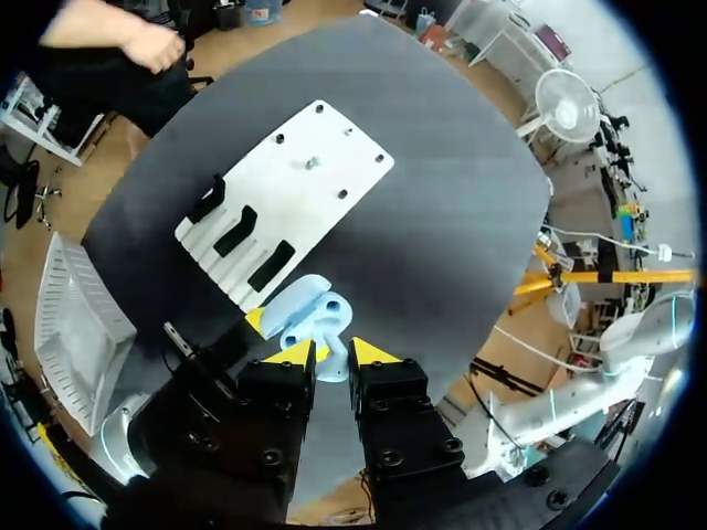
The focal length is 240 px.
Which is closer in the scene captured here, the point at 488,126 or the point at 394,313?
the point at 394,313

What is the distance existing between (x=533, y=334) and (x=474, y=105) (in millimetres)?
1723

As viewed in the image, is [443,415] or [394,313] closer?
[394,313]

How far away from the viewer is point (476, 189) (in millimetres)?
354

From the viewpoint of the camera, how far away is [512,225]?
14.43 inches

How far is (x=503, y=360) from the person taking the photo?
121.3 cm

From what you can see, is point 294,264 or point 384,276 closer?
point 294,264

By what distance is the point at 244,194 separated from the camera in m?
0.28

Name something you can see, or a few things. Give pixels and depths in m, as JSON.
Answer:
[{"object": "open case", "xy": [309, 314], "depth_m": 0.133}]

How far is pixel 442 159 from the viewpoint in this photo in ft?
1.13

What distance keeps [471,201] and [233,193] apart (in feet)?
1.22

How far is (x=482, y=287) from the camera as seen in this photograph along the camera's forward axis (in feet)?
1.13

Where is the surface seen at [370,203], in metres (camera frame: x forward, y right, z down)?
(0.317, 0.042, -0.074)

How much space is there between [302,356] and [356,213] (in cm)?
24.7

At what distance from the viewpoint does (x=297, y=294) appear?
0.13 meters

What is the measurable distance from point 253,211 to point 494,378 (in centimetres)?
110.2

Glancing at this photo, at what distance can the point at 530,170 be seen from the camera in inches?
15.56

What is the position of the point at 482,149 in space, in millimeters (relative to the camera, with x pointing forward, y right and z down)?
(365, 281, -213)
